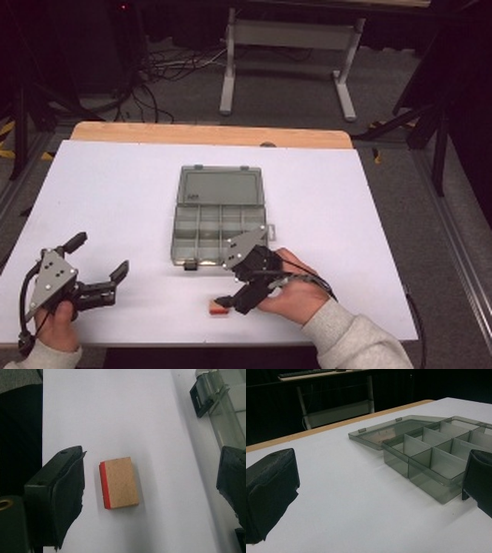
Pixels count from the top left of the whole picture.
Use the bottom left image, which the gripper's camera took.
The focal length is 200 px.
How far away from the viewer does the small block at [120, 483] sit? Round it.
Approximately 15 cm.

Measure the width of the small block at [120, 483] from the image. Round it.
Approximately 3 cm.

